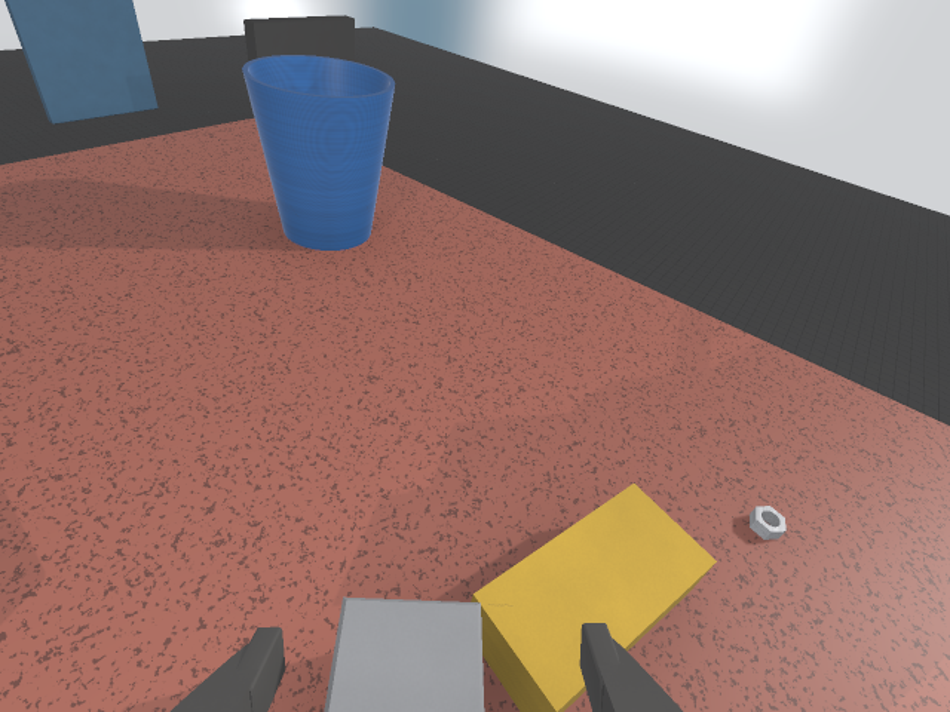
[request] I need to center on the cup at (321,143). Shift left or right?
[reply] The answer is left.
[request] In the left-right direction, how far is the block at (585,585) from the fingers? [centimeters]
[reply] 5.0 cm to the right or so.
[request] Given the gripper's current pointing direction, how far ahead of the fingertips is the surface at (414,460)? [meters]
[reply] 0.098 m from the fingertips.
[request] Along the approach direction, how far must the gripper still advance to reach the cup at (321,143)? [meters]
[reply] Approximately 0.198 m.
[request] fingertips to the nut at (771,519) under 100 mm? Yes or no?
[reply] No
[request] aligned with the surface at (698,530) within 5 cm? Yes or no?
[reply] No
